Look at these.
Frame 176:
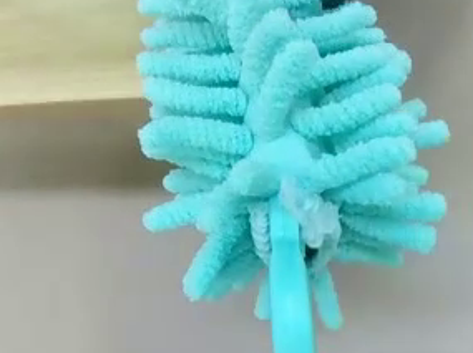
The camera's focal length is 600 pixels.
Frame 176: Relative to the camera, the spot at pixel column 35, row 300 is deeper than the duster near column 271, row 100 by 28 cm.
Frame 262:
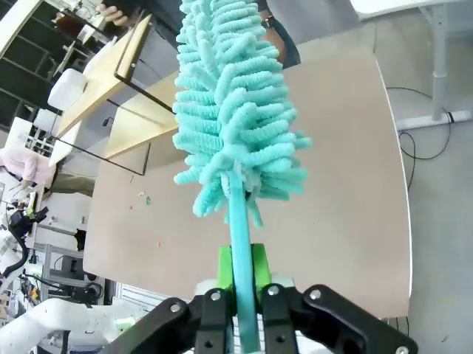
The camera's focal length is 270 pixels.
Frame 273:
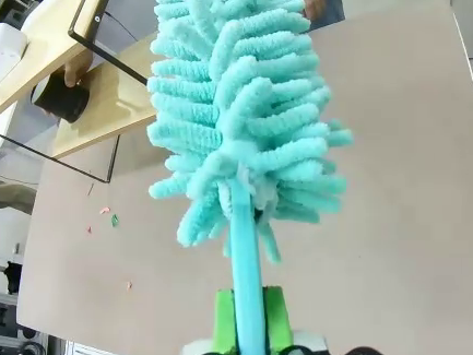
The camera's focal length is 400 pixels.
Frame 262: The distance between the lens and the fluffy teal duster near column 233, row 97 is 14 cm.
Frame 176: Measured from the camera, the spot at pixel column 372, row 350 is 34 cm away.
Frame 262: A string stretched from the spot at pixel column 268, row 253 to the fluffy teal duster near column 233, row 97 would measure 49 cm.
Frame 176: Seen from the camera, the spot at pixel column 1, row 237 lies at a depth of 45 cm.
